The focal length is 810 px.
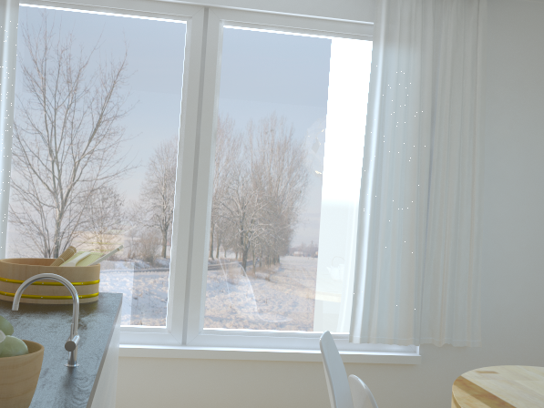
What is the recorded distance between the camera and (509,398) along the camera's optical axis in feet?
9.35

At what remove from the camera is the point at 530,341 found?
481 cm

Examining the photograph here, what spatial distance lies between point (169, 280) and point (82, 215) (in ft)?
1.97

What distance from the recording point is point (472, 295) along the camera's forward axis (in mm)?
4662

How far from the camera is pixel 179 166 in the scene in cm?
458

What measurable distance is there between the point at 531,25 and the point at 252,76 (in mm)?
1723

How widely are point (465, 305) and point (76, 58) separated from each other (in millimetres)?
2616

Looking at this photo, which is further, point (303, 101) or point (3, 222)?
point (303, 101)

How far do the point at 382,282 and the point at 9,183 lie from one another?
2.10 metres

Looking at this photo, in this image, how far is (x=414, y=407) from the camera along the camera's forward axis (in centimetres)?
471

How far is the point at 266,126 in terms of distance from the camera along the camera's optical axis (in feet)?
15.3

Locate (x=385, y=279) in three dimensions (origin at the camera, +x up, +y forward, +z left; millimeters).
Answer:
(-428, 4567, -649)

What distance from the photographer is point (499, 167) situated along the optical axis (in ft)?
15.7

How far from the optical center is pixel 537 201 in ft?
15.8

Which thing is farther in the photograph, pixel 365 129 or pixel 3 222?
pixel 365 129

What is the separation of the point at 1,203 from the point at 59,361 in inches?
100

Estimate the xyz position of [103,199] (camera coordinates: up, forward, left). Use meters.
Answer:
(0.02, 4.53, 0.93)

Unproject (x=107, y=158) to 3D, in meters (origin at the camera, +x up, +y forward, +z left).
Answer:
(0.25, 4.54, 0.91)

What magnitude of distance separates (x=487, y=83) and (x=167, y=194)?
2004 mm

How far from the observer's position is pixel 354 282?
4.61 metres
